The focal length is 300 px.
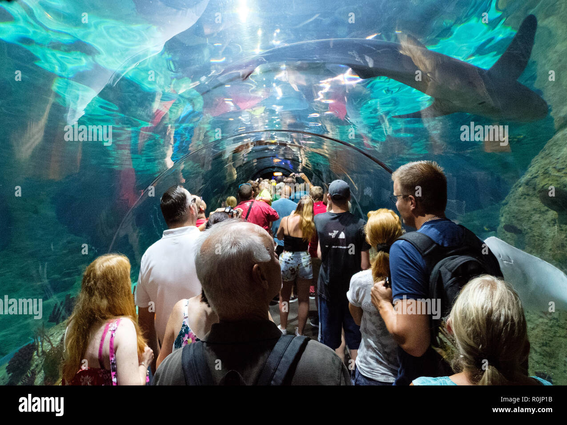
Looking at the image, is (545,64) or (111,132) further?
(111,132)

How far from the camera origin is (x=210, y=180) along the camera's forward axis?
10.5 m

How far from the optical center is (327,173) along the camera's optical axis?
11325mm

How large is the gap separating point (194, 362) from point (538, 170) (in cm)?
434

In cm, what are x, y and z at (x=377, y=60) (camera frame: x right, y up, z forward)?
(118, 191, 380)

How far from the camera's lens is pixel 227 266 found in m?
1.27

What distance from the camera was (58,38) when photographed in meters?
2.94

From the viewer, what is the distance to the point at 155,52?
346 cm

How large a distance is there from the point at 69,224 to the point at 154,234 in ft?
10.9

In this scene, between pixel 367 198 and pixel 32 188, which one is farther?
pixel 367 198

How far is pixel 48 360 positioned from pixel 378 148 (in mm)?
6312

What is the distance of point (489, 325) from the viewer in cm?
122

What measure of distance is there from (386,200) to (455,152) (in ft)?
8.25

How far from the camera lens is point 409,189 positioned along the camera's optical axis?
2.07 m

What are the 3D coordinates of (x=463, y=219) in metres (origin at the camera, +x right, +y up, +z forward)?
(2.77, -0.11, 4.65)

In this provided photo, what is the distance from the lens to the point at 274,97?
214 inches

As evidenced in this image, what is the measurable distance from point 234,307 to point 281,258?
3466mm

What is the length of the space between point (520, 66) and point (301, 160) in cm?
979

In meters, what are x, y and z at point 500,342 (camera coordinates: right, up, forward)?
(0.86, -0.51, 1.19)

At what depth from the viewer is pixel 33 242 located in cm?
353
